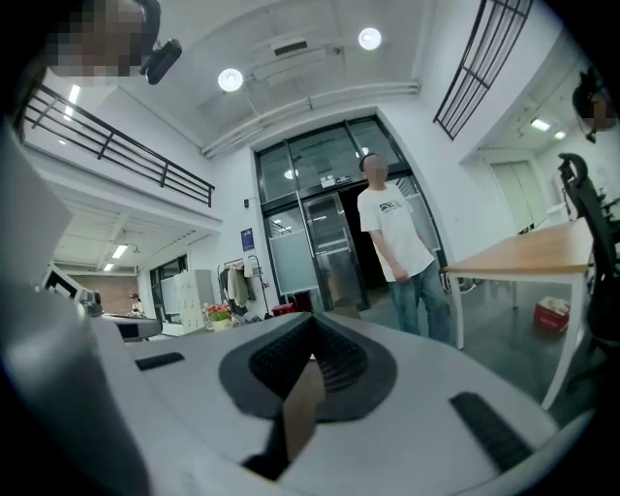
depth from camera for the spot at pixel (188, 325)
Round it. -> 2.5 m
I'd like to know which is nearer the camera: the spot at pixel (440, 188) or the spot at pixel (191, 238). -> The spot at pixel (440, 188)
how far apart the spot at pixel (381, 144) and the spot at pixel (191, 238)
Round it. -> 5.5 m
